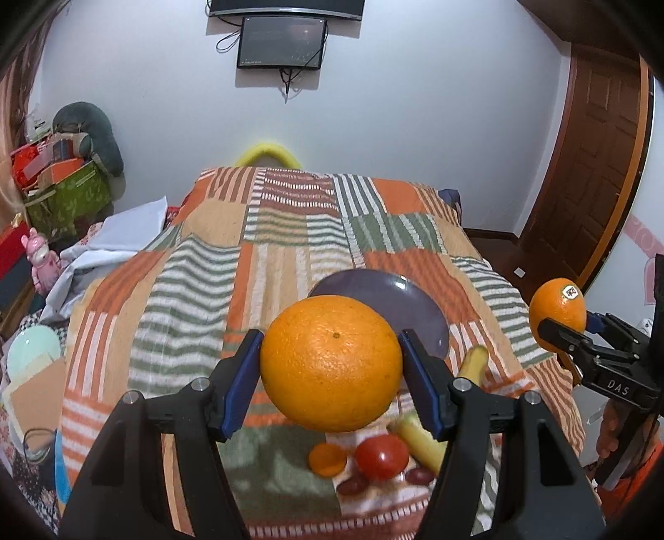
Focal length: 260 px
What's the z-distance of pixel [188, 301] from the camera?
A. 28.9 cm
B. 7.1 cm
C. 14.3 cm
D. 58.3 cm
A
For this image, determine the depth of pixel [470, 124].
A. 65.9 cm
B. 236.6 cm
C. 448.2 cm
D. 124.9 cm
D
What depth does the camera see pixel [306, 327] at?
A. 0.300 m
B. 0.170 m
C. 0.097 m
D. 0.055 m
C
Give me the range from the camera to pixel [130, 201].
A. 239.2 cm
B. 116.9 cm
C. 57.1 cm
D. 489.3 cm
B
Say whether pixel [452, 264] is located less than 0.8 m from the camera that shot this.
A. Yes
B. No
A
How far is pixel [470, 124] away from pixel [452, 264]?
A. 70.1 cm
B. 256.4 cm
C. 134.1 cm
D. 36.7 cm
C
